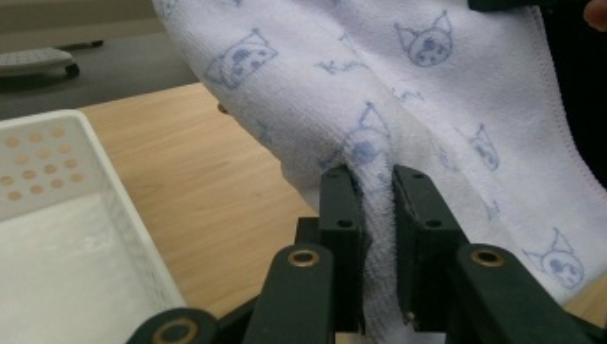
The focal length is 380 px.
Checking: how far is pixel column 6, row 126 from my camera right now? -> 30.8 centimeters
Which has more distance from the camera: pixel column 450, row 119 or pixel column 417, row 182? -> pixel column 450, row 119
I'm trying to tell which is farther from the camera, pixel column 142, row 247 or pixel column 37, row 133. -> pixel column 37, row 133
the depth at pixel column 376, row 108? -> 10.4 centimeters
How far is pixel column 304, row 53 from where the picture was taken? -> 12.0 centimeters
